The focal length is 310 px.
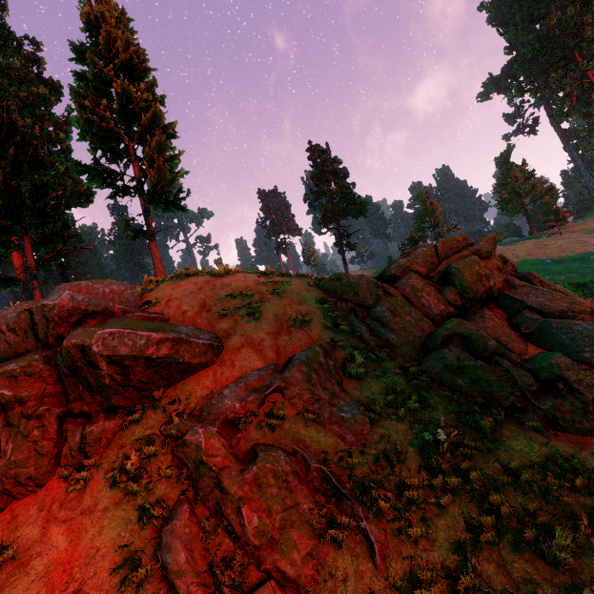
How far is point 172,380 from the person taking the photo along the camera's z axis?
23.6 feet

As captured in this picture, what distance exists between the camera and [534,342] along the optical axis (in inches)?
431

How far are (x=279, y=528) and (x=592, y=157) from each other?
103622mm

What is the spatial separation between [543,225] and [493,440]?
6461 centimetres

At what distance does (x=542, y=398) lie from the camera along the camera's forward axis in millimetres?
7519

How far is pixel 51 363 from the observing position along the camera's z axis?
6.85 metres

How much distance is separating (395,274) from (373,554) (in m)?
9.16

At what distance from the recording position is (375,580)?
15.8 feet

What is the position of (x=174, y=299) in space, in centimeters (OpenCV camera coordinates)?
(-394, 10, 978)

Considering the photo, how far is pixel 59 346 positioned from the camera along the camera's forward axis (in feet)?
24.6

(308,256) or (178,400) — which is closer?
(178,400)

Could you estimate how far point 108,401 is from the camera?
656 cm

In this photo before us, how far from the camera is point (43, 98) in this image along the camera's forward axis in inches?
1297

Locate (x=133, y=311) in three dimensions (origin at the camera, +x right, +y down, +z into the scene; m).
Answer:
(-4.77, 0.42, 8.92)

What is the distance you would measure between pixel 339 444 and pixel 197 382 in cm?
358

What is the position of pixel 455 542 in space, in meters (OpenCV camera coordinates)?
(2.69, 4.16, 5.14)

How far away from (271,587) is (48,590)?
3.77 m

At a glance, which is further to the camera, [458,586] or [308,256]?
[308,256]

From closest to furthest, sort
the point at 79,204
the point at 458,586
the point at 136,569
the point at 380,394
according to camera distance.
the point at 458,586, the point at 136,569, the point at 380,394, the point at 79,204

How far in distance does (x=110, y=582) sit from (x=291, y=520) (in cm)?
308

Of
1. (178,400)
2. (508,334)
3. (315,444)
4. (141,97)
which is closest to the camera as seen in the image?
(315,444)

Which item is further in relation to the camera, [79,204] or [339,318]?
[79,204]

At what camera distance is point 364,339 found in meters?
9.44
